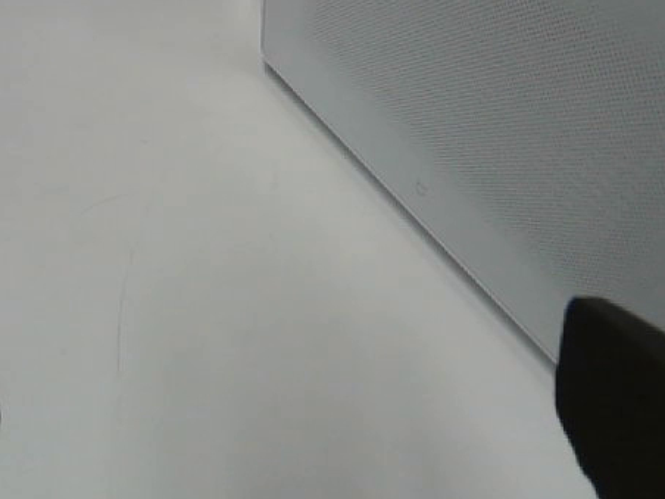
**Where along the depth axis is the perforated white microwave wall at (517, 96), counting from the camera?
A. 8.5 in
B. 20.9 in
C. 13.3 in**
C. 13.3 in

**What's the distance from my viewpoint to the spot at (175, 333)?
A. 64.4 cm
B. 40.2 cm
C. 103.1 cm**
B. 40.2 cm

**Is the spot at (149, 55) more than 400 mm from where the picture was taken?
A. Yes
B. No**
A. Yes

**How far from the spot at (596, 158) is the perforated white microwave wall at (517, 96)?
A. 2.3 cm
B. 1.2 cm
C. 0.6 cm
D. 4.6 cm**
D. 4.6 cm

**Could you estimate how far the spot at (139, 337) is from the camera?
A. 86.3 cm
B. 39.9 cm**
B. 39.9 cm

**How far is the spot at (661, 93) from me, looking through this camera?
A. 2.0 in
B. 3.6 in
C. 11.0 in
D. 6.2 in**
C. 11.0 in

